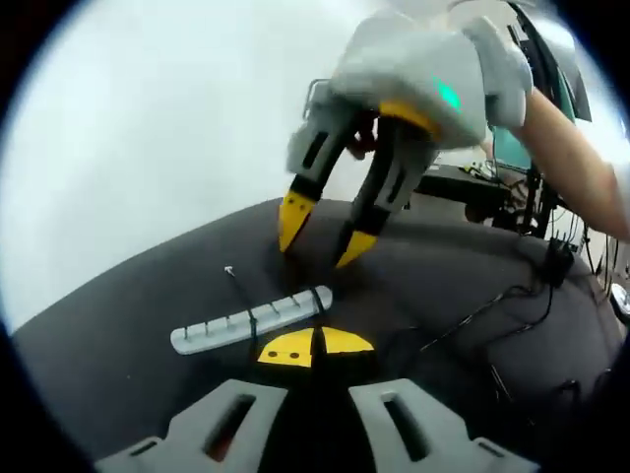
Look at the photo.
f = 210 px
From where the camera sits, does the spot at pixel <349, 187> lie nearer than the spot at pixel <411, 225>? No.
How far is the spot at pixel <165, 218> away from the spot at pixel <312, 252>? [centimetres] ~26.4 cm.
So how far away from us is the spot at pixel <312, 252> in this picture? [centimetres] ~23.8 cm.
